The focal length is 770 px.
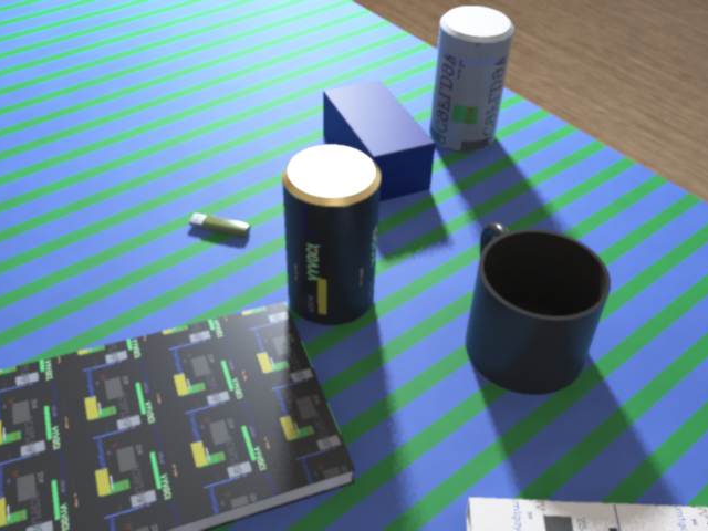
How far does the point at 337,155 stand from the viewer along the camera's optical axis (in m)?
0.53

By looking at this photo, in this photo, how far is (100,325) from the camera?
576 mm

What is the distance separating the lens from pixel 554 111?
254.0 cm

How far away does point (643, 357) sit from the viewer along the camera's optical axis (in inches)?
22.18

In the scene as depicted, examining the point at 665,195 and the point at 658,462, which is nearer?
the point at 658,462

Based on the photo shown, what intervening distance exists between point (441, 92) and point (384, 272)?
0.20m

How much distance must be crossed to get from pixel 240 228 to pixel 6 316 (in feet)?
0.61

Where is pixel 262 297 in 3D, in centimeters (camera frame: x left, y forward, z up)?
(7.0, 60.1, -2.4)

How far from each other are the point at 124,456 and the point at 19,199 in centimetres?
30.5

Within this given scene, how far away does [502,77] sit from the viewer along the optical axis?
2.315 ft

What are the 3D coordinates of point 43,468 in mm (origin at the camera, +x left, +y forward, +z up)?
(185, 471, -121)

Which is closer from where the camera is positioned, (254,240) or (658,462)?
(658,462)

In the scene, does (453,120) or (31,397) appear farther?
(453,120)

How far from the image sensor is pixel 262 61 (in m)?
0.87

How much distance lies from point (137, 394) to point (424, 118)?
0.42m

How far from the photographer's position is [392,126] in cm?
68.6

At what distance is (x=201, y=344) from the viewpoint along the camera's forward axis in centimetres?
54.4

